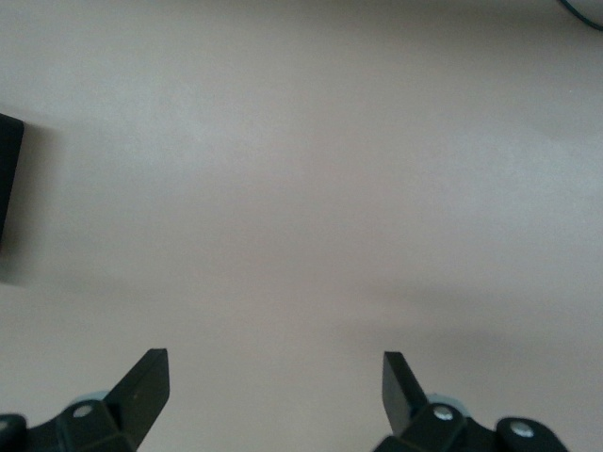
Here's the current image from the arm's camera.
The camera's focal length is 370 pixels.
Q: What's the camera's distance to the spot at (464, 309)? Measure in mm. Use a full sentence.
A: From where the picture was taken, the spot at (464, 309) is about 559 mm away.
Q: Could you estimate how far the spot at (568, 102) is from the camera? Measure in mm. Use a full sentence.
A: The estimated depth of the spot at (568, 102) from the camera is 530 mm.
Q: How far is the spot at (464, 309) located from the spot at (432, 234)? Measure in mm. Use a full sentence.
A: The actual distance between the spot at (464, 309) and the spot at (432, 234) is close to 128 mm.
Q: Report the depth value at the spot at (244, 188). Measure in mm. Use a full sentence.
A: The z-distance from the camera to the spot at (244, 188) is 551 mm.
Q: The spot at (179, 383) closer than 860 mm to the lens? True or false?
A: true
Q: How far does the camera sit from the spot at (499, 395)? Measure in mm. Use a full sentence.
A: The range from the camera to the spot at (499, 395) is 569 mm.
Q: Is the spot at (340, 247) in excess of 340 mm from the lens? True or false?
A: true
Q: The spot at (568, 102) to the spot at (499, 395), how far? Measure in mm. Use a full sentence.
A: The distance of the spot at (568, 102) from the spot at (499, 395) is about 458 mm.
